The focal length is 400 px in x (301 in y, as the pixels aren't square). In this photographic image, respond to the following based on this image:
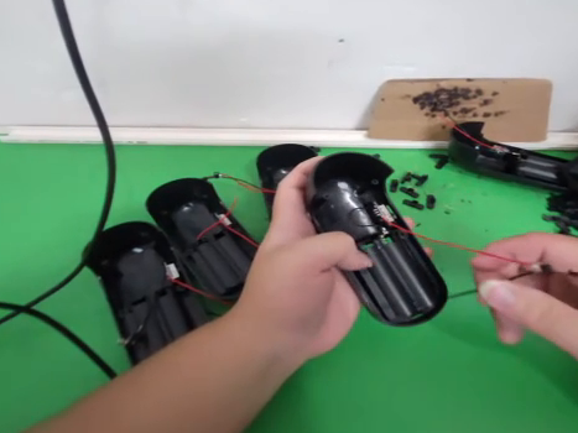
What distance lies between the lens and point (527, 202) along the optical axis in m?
0.382

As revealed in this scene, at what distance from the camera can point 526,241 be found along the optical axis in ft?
0.704

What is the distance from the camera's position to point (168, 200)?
0.367 m

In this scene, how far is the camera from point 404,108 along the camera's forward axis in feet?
1.302

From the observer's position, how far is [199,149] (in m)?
0.463

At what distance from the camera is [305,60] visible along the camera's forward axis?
355 millimetres

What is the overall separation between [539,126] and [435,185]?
14.9 cm

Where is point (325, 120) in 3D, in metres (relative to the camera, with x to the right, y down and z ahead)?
(0.042, -0.146, 0.445)

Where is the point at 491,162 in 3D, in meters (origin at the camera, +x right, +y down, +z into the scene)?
(0.210, -0.073, 0.404)

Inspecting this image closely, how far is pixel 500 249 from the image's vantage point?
8.67 inches

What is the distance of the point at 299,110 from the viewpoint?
43.0 cm

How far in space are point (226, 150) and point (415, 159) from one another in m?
0.214

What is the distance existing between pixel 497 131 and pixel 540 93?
0.066m

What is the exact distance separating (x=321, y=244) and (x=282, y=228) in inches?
1.62

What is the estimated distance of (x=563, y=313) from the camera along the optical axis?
196 millimetres

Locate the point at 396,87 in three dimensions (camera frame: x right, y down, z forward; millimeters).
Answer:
(111, -174, 379)
